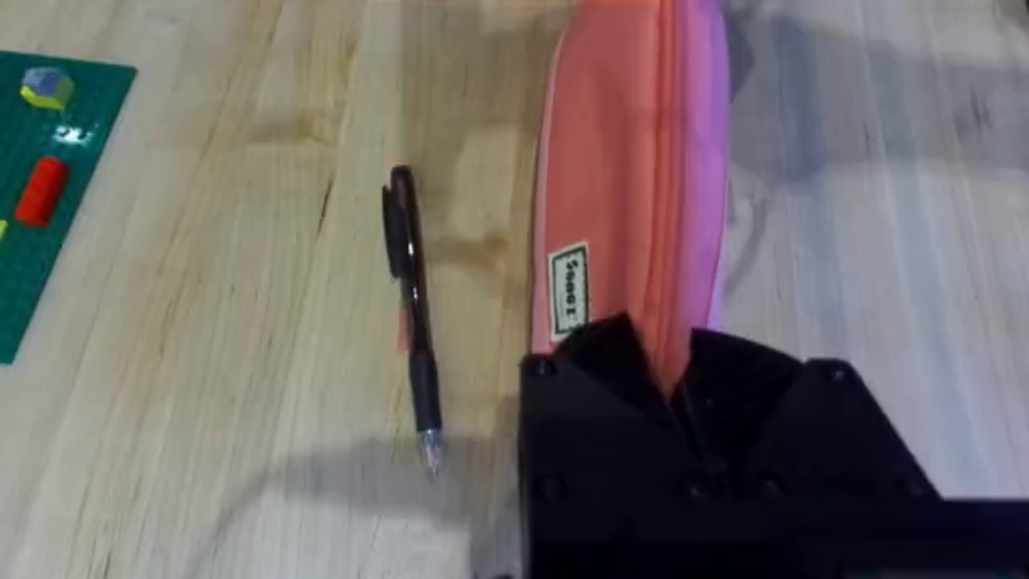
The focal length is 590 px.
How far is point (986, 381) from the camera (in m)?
0.265
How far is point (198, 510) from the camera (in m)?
0.237
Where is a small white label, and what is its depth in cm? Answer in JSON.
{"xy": [569, 259], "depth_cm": 21.8}
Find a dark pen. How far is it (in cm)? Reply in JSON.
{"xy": [402, 225], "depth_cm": 27.5}
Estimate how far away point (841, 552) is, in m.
0.095
